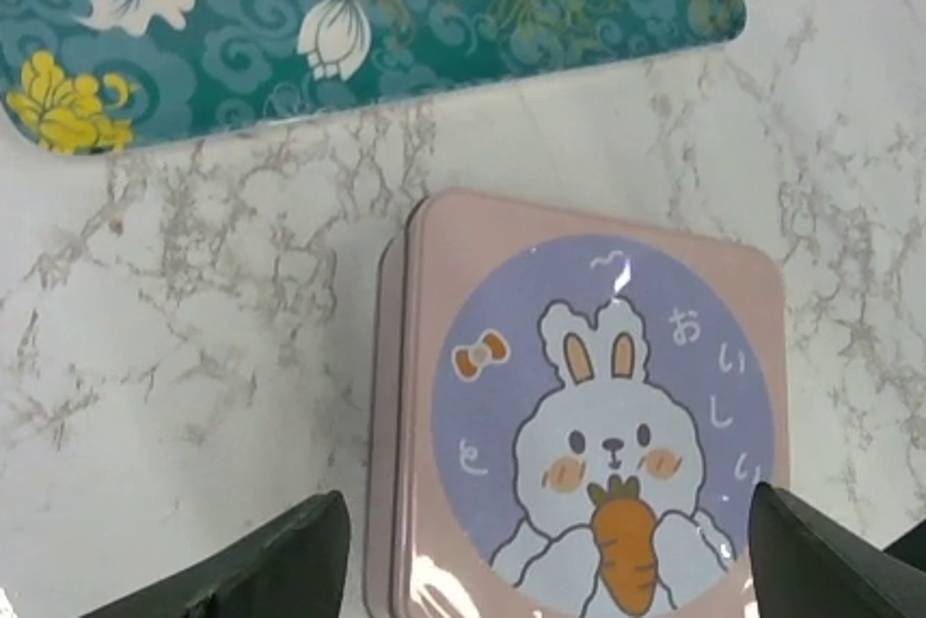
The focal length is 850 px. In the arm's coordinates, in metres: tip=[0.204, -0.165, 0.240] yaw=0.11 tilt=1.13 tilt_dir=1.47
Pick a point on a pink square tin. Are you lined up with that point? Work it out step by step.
Pink square tin: pixel (577, 435)
Where the gripper would land, going straight down: (328, 547)
Error right in the image: about 0.087 m
Error up in the image: about 0.044 m
Image right, in the arm's axes = (cos(yaw), sin(yaw)) = (cos(0.11), sin(0.11)) = (0.994, 0.110)
Image up, in the arm's axes = (-sin(yaw), cos(yaw)) = (-0.110, 0.994)
Move = error right * image right + error up * image up = 0.087 * (0.994, 0.110) + 0.044 * (-0.110, 0.994) = (0.082, 0.053) m
Target = tip + move = (0.204, -0.165) + (0.082, 0.053) = (0.286, -0.112) m
Length of the move = sqrt(0.082^2 + 0.053^2) = 0.098 m
Lined up (within 0.02 m)? 0.098 >= 0.02, so no
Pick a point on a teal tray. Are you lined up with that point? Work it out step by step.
Teal tray: pixel (169, 9)
Where the gripper would land, going straight down: (328, 547)
Error right in the image: about -0.080 m
Error up in the image: about 0.222 m
Image right, in the arm's axes = (cos(yaw), sin(yaw)) = (cos(0.11), sin(0.11)) = (0.994, 0.110)
Image up, in the arm's axes = (-sin(yaw), cos(yaw)) = (-0.110, 0.994)
Move = error right * image right + error up * image up = -0.080 * (0.994, 0.110) + 0.222 * (-0.110, 0.994) = (-0.104, 0.212) m
Target = tip + move = (0.204, -0.165) + (-0.104, 0.212) = (0.100, 0.047) m
Length of the move = sqrt((-0.104)^2 + 0.212^2) = 0.236 m
Lined up (within 0.02 m)? 0.236 >= 0.02, so no
